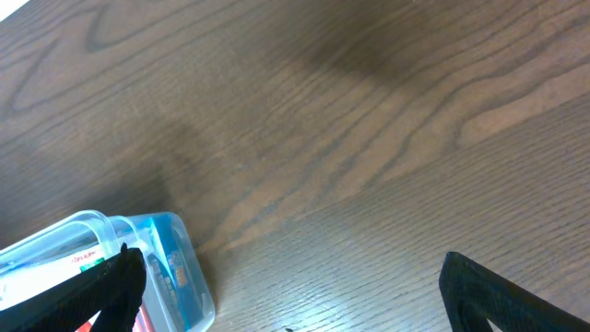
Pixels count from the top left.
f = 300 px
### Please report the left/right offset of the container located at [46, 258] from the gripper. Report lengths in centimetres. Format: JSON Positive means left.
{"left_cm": 18.6}

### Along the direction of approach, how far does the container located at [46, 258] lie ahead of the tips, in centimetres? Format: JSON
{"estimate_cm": 10.0}

